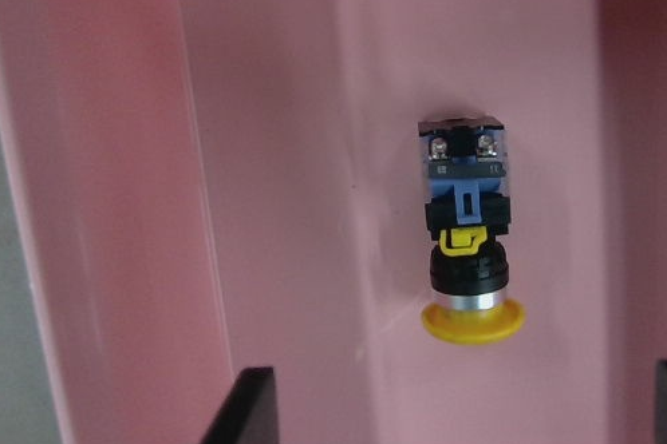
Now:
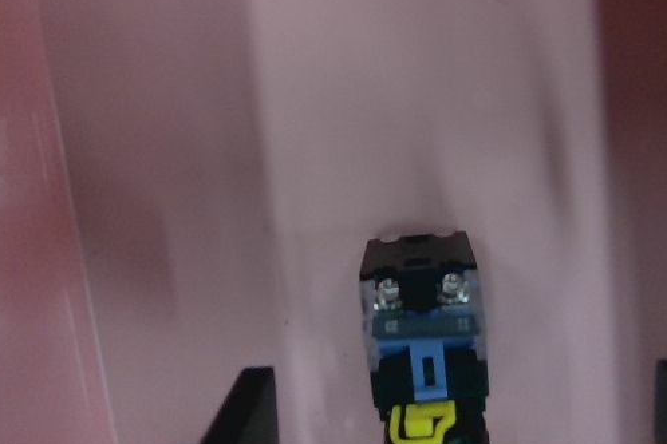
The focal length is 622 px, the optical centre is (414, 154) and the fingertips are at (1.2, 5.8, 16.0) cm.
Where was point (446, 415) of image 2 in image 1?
[480, 234]
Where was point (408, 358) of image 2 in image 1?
[453, 194]
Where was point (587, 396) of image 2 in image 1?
[581, 246]
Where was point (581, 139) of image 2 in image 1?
[581, 50]
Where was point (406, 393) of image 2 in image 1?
[451, 220]
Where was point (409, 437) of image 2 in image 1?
[453, 247]
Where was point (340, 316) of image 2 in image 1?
[394, 181]
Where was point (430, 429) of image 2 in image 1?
[469, 242]
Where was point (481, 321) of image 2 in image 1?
[506, 168]
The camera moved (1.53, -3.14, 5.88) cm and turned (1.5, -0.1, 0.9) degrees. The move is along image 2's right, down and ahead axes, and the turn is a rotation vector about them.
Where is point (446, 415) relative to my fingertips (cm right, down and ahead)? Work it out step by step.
Same point in image 1: (480, 234)
Lens distortion: small
With the camera's turn undone = (480, 234) rotated by (-1.5, 0.1, -0.9) degrees = (483, 250)
Parallax in y = 250 - 415 = -165 px
Pixels from centre = 250 - 154 = 96 px
Depth = (focal length · move down - pixels from centre · move ahead) / parallax = (622 · (-3.14) - 96 · 5.88) / (-165) = (-1953.08 - 564.48) / (-165) = -2517.56 / (-165) = 15.3 cm
Right of the camera = (x - centre x) · depth / focal length = (446 - 414) · 15.3 / 622 = 0.8 cm
Down from the camera = (y - centre y) · depth / focal length = (415 - 154) · 15.3 / 622 = 6.4 cm
Offset = (right, down, depth) - fingertips = (0.8, 6.4, 15.3) - (1.2, 5.8, 16.0) = (-0.4, 0.6, -0.7) cm
Between the fingers? yes
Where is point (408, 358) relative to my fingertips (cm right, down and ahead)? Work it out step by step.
Same point in image 1: (453, 194)
Lens distortion: small
With the camera's turn undone = (453, 194) rotated by (-1.5, 0.1, -0.9) degrees = (455, 210)
Parallax in y = 210 - 358 = -148 px
Pixels from centre = 210 - 154 = 56 px
Depth = (focal length · move down - pixels from centre · move ahead) / parallax = (622 · (-3.14) - 56 · 5.88) / (-148) = (-1953.08 - 329.28) / (-148) = -2282.36 / (-148) = 15.4 cm
Right of the camera = (x - centre x) · depth / focal length = (408 - 414) · 15.4 / 622 = -0.1 cm
Down from the camera = (y - centre y) · depth / focal length = (358 - 154) · 15.4 / 622 = 5.1 cm
Offset = (right, down, depth) - fingertips = (-0.1, 5.1, 15.4) - (1.2, 5.8, 16.0) = (-1.3, -0.7, -0.6) cm
Between the fingers? yes
